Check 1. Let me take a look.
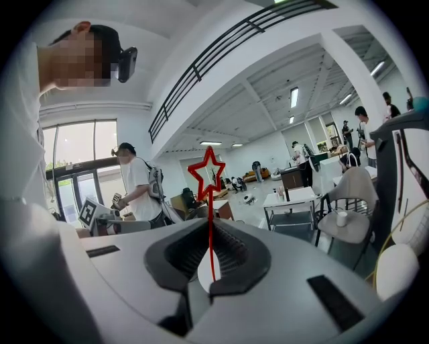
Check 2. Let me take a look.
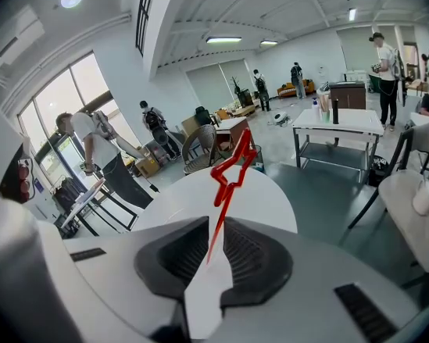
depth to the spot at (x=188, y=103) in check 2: 3.74 metres
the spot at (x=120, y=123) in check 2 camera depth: 3.02 metres
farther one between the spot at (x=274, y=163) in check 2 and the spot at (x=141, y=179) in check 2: The spot at (x=141, y=179) in check 2
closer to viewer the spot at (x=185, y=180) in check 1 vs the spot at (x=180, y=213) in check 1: The spot at (x=180, y=213) in check 1
